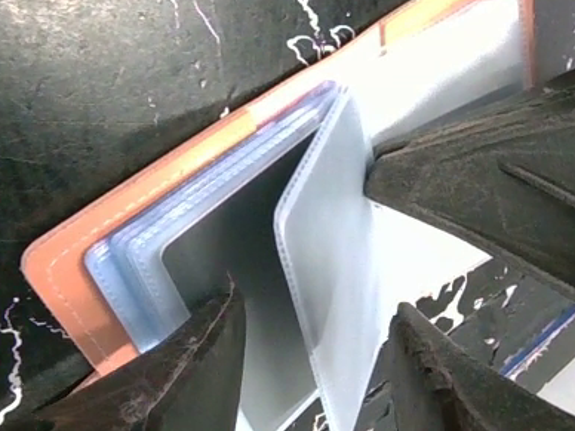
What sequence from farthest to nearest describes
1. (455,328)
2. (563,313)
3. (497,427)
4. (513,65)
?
1. (563,313)
2. (455,328)
3. (513,65)
4. (497,427)

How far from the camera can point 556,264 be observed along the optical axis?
168 mm

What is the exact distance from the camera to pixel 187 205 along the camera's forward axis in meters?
0.14

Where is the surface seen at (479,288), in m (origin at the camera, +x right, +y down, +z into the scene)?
(0.083, 0.031, 0.272)

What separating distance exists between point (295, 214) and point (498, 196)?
0.07 m

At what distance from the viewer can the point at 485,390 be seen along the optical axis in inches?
3.48

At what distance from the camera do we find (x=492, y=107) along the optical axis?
0.560 feet

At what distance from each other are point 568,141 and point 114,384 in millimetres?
120

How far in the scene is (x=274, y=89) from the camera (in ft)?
0.49

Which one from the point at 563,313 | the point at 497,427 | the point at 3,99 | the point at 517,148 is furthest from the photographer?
the point at 563,313

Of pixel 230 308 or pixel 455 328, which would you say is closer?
pixel 230 308

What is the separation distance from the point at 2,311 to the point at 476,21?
142 millimetres

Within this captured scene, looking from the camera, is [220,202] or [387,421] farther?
[387,421]

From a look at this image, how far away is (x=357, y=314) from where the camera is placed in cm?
17.6

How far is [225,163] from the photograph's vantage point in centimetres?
14.3

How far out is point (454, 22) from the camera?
17.5 cm

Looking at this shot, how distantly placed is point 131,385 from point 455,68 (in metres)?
0.13

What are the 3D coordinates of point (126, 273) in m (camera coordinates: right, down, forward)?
(-0.034, 0.012, 0.137)

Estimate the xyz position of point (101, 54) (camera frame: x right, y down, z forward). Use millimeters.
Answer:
(-34, -30, 121)

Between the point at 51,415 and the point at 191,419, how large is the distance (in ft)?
0.07

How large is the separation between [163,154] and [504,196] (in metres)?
0.09

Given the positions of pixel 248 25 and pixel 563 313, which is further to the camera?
pixel 563 313

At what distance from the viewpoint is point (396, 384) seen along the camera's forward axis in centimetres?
12.8
